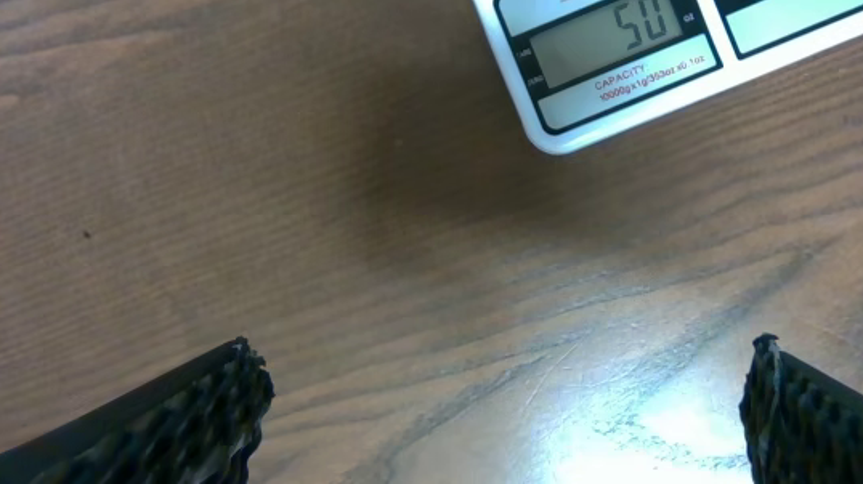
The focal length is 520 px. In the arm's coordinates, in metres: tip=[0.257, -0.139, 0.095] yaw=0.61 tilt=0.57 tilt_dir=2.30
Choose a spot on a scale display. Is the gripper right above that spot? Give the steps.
Scale display: at (645, 8)
Where the gripper would land: (521, 314)
Gap right in the image ≈ 0.044 m
Gap up in the image ≈ 0.110 m
Image right, in the arm's axes = (cos(yaw), sin(yaw)) = (cos(0.61), sin(0.61)) = (0.820, 0.573)
Image up, in the arm's axes = (-sin(yaw), cos(yaw)) = (-0.573, 0.820)
Move = gap right × image right + gap up × image up = 0.044 × (0.820, 0.573) + 0.110 × (-0.573, 0.820) = (-0.027, 0.115) m
Goal = tip + move = (0.257, -0.139) + (-0.027, 0.115) = (0.230, -0.024) m
Length of the move = √((-0.027)² + 0.115²) = 0.118 m
Lined up (within 0.02 m)? 0.118 ≥ 0.02, so no
